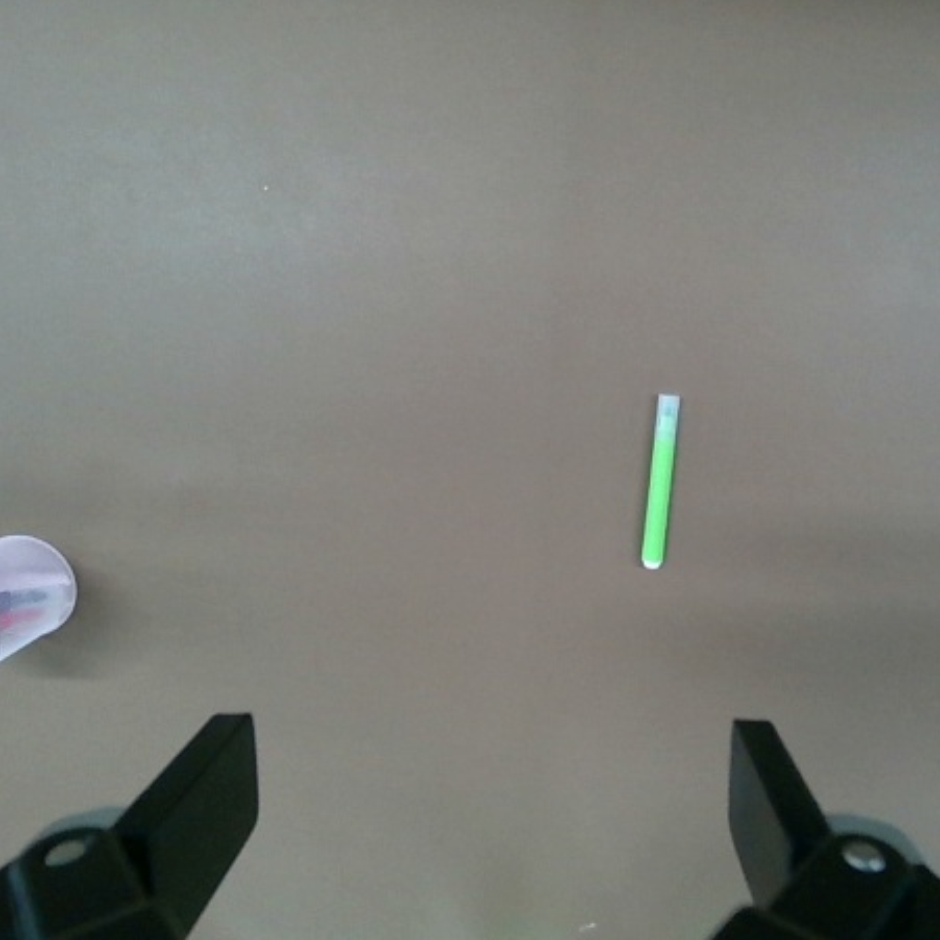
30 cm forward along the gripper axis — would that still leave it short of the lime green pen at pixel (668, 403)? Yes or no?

Yes

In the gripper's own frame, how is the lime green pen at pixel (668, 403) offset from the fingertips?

Right: 9.7 cm / up: 3.9 cm / forward: 43.3 cm

